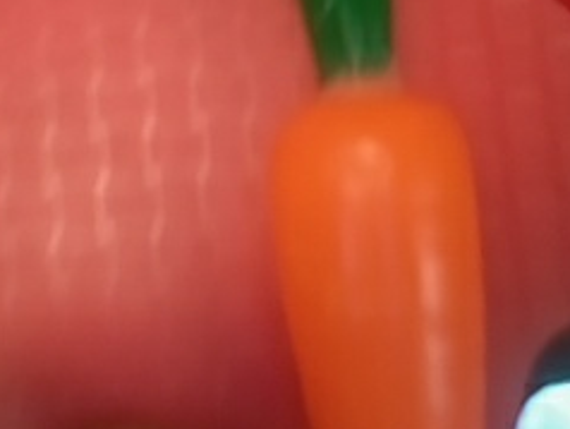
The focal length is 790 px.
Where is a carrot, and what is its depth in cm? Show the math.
Position in the image: (374, 202)
Edge pixels: (283, 303), (481, 280)
Size in the image = √((481 − 283)² + (303 − 280)²) = 199 px
Actual size ≈ 2.7 cm
Distance = focal length × actual size / size in the image = 790 × 2.7 / 199 = 10.7 cm
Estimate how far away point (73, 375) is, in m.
0.12
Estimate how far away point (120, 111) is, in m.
0.13
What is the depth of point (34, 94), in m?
0.13
